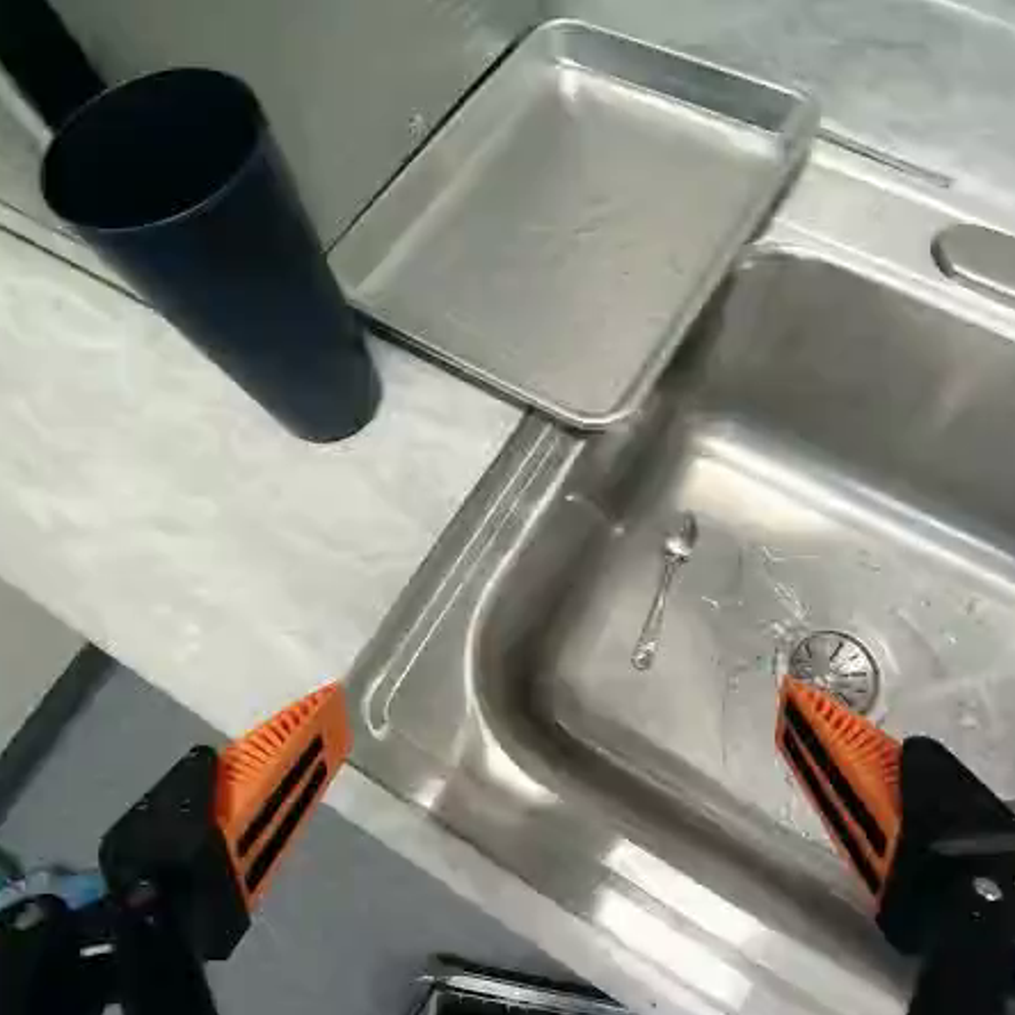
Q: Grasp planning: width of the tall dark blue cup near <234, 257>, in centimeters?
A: 7.7 cm.
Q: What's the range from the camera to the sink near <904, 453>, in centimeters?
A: 45.8 cm.
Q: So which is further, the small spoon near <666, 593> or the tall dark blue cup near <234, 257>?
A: The small spoon.
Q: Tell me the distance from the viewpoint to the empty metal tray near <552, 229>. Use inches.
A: 15.0 in.
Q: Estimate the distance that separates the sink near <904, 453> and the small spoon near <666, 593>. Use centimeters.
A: 23.4 cm.
